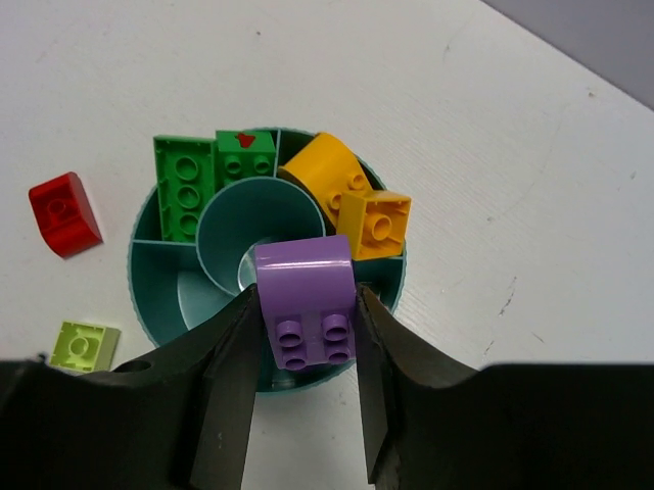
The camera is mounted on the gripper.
<question>How far off is the point at (268,90) from whoever took this picture?</question>
<answer>About 34.9 cm from the camera.</answer>
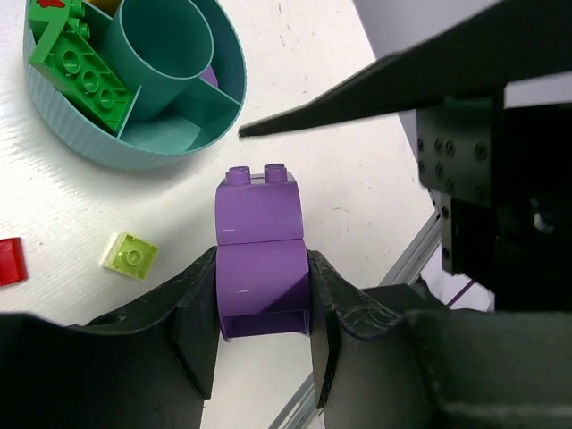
<question>How far off is the point at (409,194) from whoever took this picture?</question>
<answer>About 60.5 cm from the camera.</answer>
